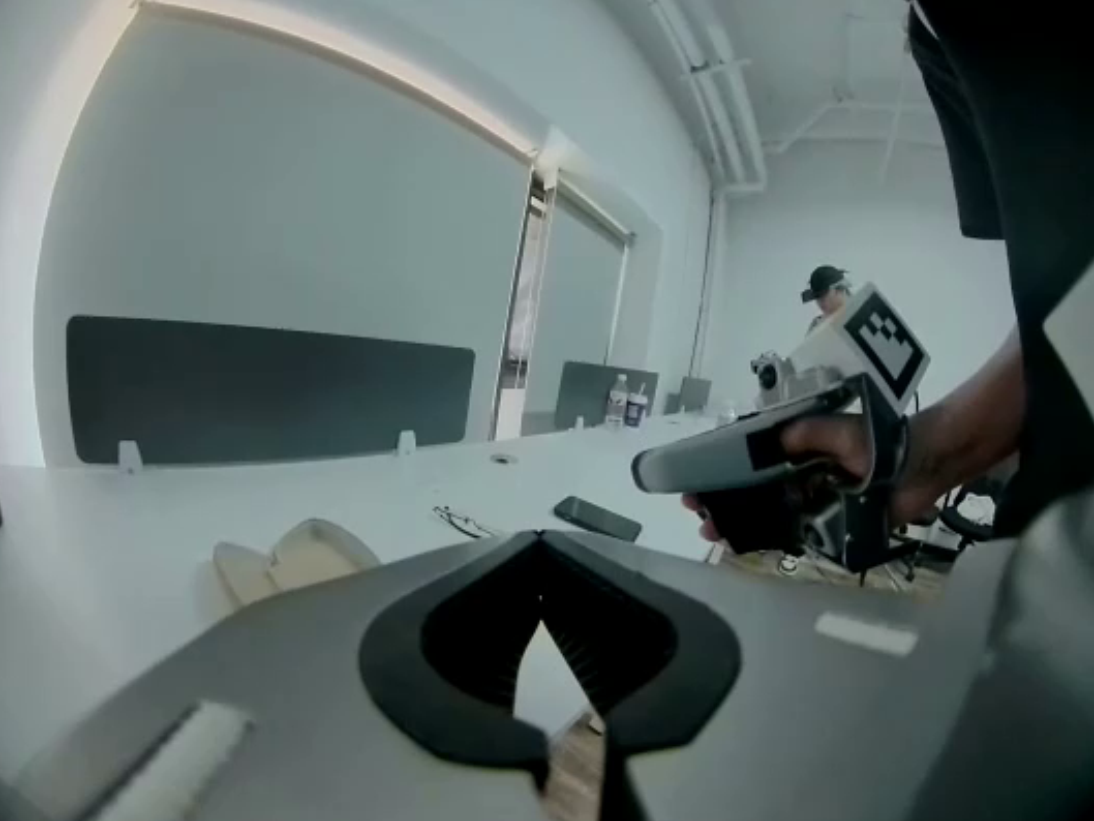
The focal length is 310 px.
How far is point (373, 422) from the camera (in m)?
0.60
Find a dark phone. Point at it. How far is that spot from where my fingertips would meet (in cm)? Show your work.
Where the fingertips would meet: at (564, 525), depth ≈ 11.0 cm
Dark phone: at (578, 511), depth ≈ 52.0 cm
Ahead = object depth - fingertip depth = 52.0 - 11.0 = 41.0 cm
Right of the fingertips ≈ 5.3 cm
Down from the fingertips ≈ 17.4 cm
Distance = sqrt(ahead^2 + right^2 + down^2) = sqrt(41.0^2 + 5.3^2 + 17.4^2) = 44.9 cm
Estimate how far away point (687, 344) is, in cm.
229.9
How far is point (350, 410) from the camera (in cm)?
55.7
